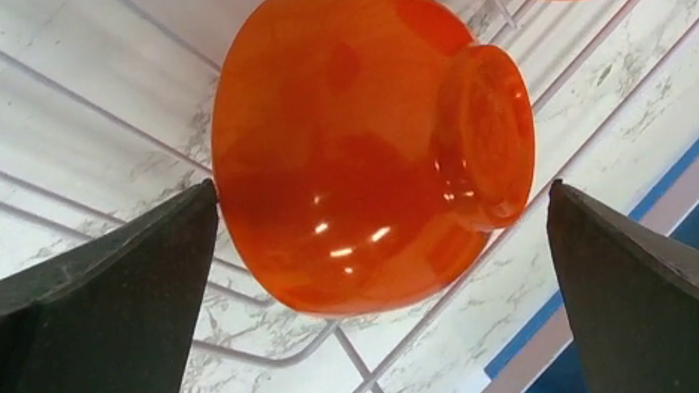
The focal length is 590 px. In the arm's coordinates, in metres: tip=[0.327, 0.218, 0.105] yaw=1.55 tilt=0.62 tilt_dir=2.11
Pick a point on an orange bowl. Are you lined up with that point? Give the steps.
Orange bowl: at (375, 148)
Going straight down, the gripper lands at: (379, 198)
Gap right in the image ≈ -0.006 m
Gap up in the image ≈ 0.024 m
Image right, in the arm's axes = (cos(yaw), sin(yaw)) = (cos(1.55), sin(1.55)) = (0.021, 1.000)
Image up, in the arm's axes = (-sin(yaw), cos(yaw)) = (-1.000, 0.021)
Move = gap right × image right + gap up × image up = -0.006 × (0.021, 1.000) + 0.024 × (-1.000, 0.021) = (-0.024, -0.005) m
Goal = tip + move = (0.327, 0.218) + (-0.024, -0.005) = (0.303, 0.213) m
Length of the move = √((-0.024)² + (-0.005)²) = 0.025 m
Lined up (within 0.02 m)? 0.025 ≥ 0.02, so no
